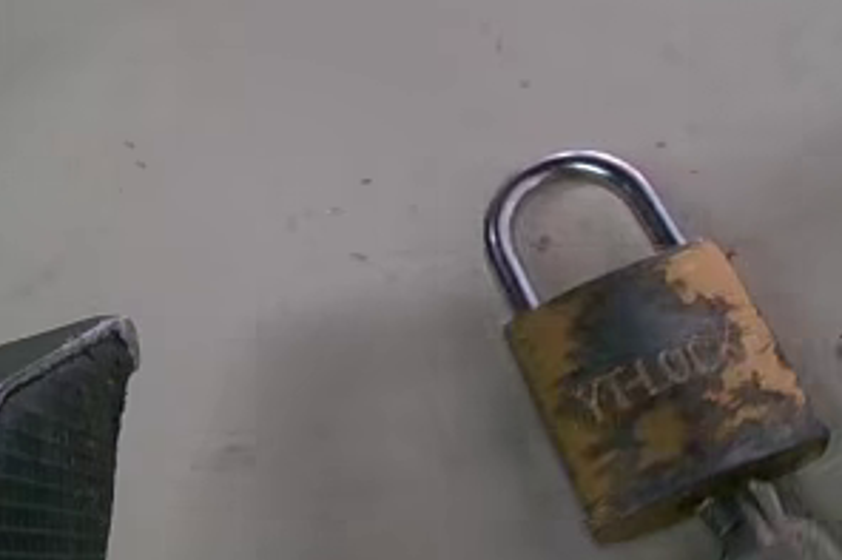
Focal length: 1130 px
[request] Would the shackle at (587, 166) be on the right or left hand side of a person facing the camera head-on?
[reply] left
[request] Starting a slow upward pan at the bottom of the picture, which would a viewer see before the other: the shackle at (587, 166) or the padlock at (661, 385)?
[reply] the padlock
